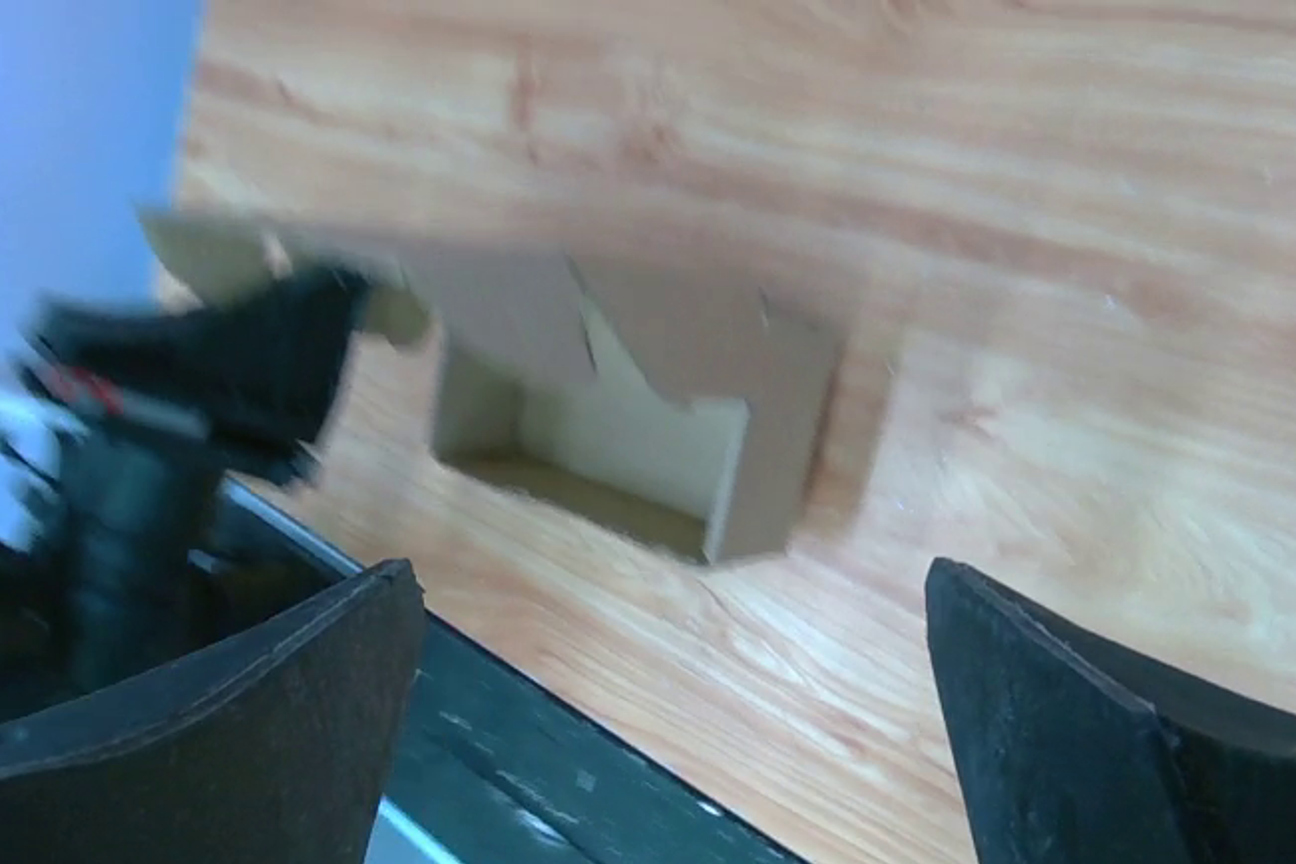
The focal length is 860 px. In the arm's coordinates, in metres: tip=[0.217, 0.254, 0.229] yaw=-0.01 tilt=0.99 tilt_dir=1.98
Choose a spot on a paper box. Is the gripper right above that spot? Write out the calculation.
Paper box: at (554, 407)
Going straight down, the gripper lands at: (961, 511)
Error right in the picture ~ -0.201 m
Error up in the picture ~ 0.049 m
Picture right, in the arm's axes = (cos(yaw), sin(yaw)) = (cos(-0.01), sin(-0.01)) = (1.000, -0.010)
Picture up, in the arm's axes = (-sin(yaw), cos(yaw)) = (0.010, 1.000)
Move = error right * picture right + error up * picture up = -0.201 * (1.000, -0.010) + 0.049 * (0.010, 1.000) = (-0.201, 0.051) m
New position = tip + move = (0.217, 0.254) + (-0.201, 0.051) = (0.016, 0.305) m
Length of the move = sqrt((-0.201)**2 + 0.051**2) = 0.207 m
Lined up (within 0.02 m)? 0.207 >= 0.02, so no
